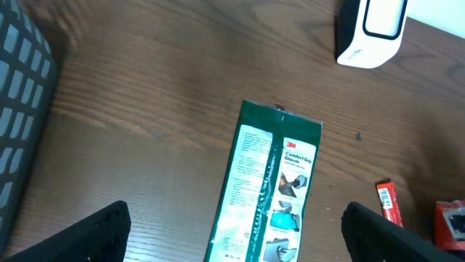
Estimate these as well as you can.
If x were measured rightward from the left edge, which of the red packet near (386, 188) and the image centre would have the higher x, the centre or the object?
the object

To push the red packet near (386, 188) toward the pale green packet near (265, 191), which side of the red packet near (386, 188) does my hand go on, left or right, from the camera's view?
right

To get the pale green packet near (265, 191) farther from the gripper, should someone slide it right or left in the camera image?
right

